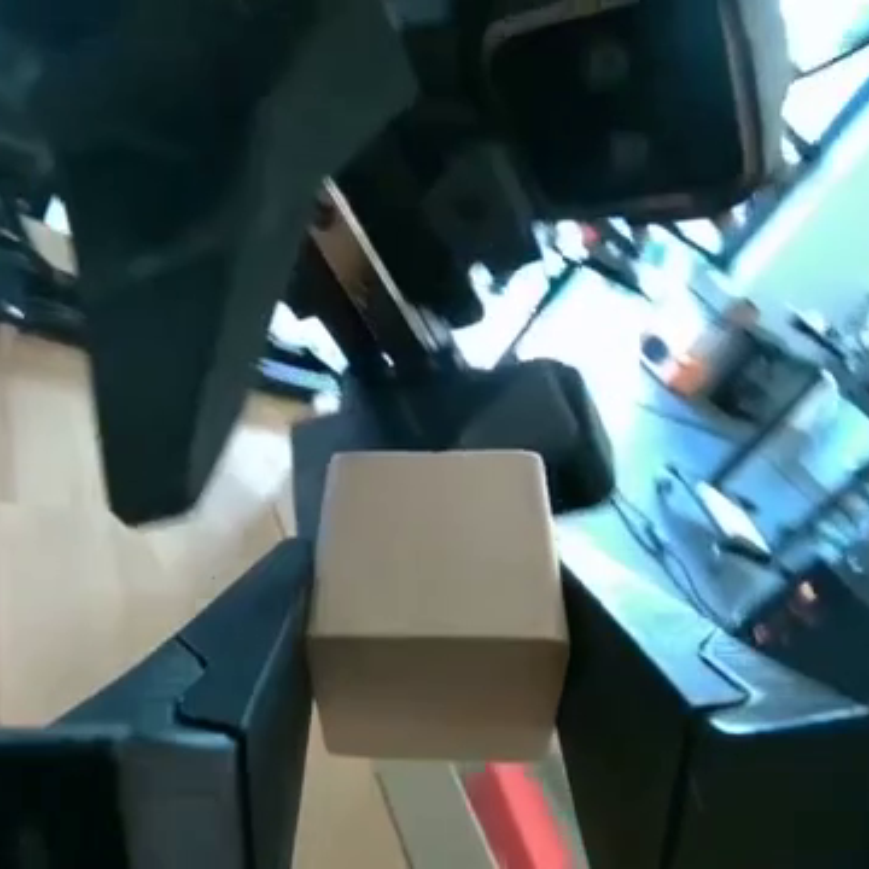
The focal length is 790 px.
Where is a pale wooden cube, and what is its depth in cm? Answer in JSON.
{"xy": [435, 616], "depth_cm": 8.9}
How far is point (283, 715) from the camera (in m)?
0.081
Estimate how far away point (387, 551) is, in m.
0.096
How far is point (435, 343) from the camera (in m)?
0.155
